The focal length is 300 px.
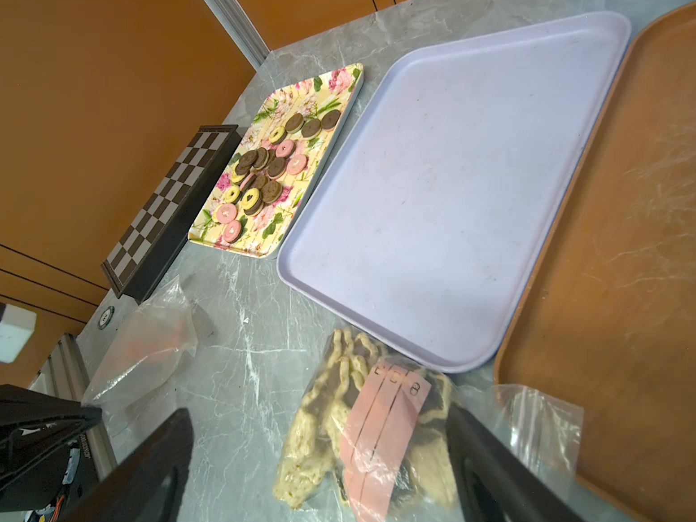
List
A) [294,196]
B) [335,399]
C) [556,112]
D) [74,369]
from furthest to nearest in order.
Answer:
[74,369] → [294,196] → [556,112] → [335,399]

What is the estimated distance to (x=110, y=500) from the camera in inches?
2.32

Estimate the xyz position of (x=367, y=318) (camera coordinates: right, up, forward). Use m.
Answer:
(0.015, -0.044, 0.254)

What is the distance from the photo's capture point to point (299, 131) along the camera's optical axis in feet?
1.458

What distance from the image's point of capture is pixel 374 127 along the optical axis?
365 millimetres

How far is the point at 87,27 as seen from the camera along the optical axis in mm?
488

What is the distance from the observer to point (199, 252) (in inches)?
17.43

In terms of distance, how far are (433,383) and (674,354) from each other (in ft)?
0.381

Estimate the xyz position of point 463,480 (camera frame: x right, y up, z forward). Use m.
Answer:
(0.032, -0.058, 0.091)

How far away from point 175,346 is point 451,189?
0.351 metres

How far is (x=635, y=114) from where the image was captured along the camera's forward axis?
0.227 meters

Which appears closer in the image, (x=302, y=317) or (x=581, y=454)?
(x=581, y=454)

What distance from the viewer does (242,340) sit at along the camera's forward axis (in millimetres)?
315

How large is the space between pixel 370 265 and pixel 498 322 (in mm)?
110

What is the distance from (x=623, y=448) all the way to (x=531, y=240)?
0.114 meters

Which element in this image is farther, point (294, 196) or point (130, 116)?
point (130, 116)

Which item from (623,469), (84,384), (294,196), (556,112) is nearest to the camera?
(623,469)

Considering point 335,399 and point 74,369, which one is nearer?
point 335,399

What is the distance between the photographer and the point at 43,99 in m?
0.466

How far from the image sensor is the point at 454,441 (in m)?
0.096

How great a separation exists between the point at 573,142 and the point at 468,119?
92 mm

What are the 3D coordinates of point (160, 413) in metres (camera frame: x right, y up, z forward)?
(-0.211, -0.159, 0.324)

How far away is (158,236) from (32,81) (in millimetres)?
338
